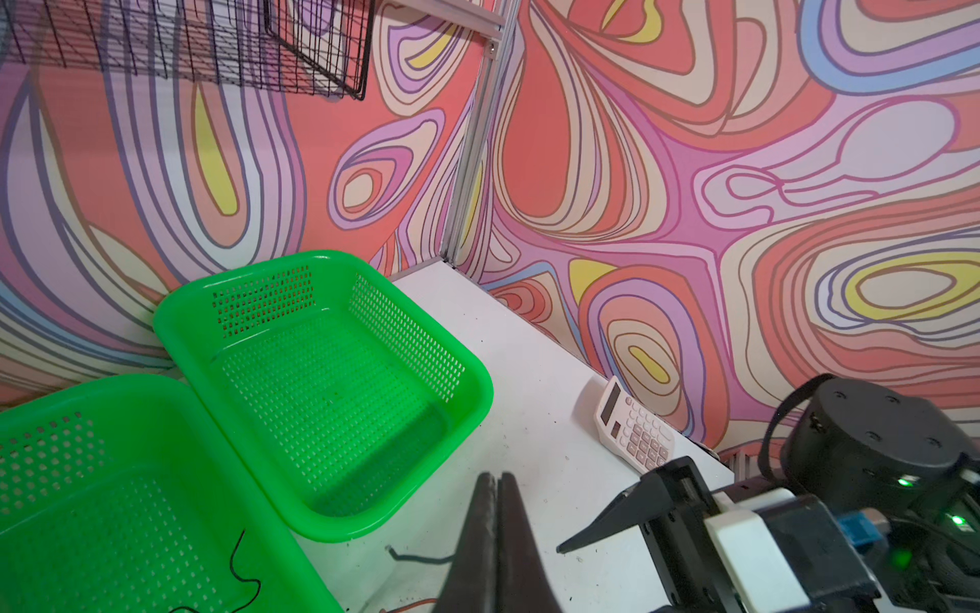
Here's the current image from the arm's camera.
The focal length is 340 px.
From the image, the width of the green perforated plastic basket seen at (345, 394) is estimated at 27 cm.
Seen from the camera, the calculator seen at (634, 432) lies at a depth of 57 cm.
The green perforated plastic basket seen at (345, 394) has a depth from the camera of 49 cm.
